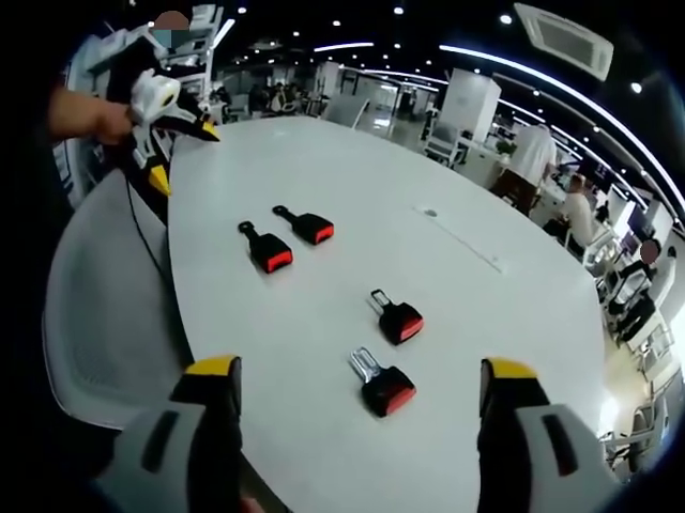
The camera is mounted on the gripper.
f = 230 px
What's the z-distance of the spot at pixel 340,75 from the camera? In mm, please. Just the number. 4607
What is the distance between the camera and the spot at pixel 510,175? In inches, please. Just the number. 83.5
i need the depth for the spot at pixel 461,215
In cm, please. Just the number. 62.2
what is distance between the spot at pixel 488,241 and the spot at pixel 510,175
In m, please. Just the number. 2.455
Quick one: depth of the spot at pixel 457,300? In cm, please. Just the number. 35.8
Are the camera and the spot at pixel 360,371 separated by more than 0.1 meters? Yep.
